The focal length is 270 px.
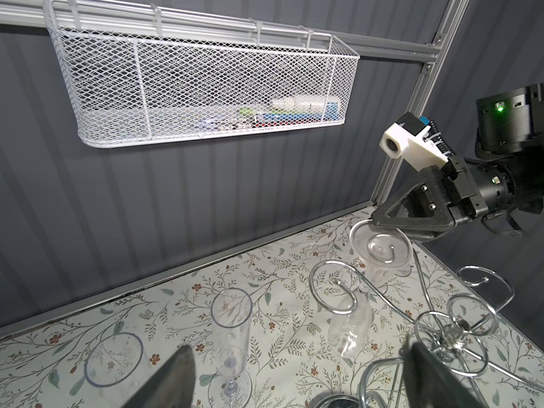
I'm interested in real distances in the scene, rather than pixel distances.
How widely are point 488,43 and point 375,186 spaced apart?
47.0 cm

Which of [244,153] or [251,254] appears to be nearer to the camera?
[244,153]

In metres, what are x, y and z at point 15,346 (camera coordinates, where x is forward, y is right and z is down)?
(0.494, -0.425, 0.223)

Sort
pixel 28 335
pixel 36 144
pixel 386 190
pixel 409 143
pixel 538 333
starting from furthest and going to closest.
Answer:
pixel 386 190 > pixel 538 333 > pixel 28 335 > pixel 36 144 > pixel 409 143

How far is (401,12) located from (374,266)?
1.844 feet

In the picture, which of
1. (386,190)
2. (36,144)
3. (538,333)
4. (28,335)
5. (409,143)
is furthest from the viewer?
(386,190)

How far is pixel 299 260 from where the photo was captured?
683 millimetres

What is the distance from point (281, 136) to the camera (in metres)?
0.597

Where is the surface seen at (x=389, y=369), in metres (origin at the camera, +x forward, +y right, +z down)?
(0.495, 0.231, 0.302)

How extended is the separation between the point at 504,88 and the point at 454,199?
0.511 meters

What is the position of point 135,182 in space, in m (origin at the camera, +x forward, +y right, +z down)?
(0.503, -0.238, -0.035)

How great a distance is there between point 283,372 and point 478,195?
0.420 meters

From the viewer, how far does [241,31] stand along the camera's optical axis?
42.0 cm

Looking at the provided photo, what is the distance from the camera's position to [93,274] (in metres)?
0.570

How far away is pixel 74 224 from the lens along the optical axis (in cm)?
49.2

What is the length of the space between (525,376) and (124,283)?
868mm

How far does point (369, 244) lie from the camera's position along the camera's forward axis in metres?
0.289

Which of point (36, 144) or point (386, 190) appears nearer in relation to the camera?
point (36, 144)

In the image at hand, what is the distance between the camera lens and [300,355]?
0.508 metres

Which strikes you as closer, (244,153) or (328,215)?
(244,153)

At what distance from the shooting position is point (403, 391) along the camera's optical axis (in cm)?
46.9

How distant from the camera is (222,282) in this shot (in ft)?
2.026

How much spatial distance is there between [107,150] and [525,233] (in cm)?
88.2
